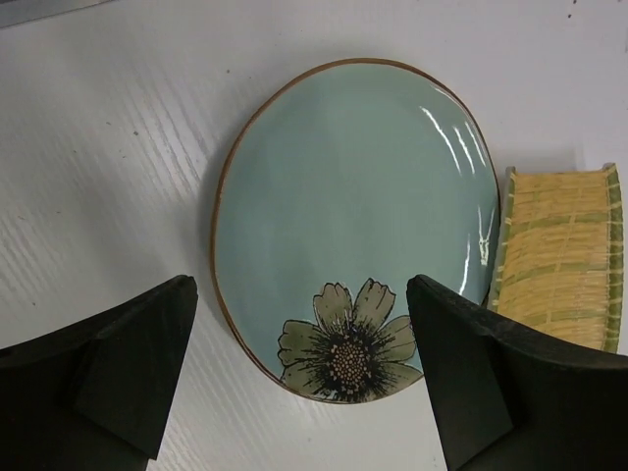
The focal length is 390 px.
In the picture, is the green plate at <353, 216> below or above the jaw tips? above
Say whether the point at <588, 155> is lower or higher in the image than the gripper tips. higher
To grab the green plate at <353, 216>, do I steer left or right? right
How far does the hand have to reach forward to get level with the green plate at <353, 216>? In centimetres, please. 7.4cm
